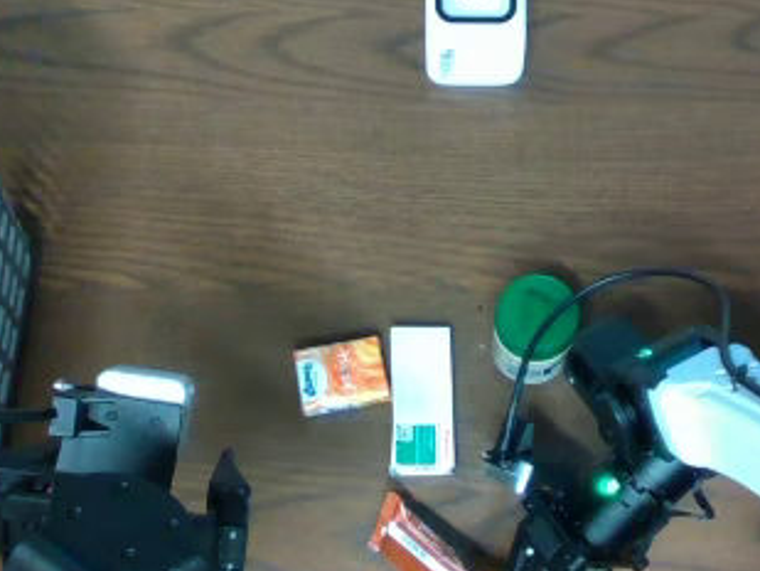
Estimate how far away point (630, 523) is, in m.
0.749
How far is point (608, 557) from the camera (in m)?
0.755
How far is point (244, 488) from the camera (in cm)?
57.3
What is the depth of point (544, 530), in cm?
77.7
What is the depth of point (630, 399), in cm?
67.5
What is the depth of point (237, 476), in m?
0.591
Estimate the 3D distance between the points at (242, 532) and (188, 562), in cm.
3.2
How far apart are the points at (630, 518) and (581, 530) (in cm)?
3.4
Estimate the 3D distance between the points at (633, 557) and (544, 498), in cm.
8.7
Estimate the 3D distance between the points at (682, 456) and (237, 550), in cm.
25.9
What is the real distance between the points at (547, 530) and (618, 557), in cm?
5.2
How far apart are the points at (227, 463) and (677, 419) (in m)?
0.252
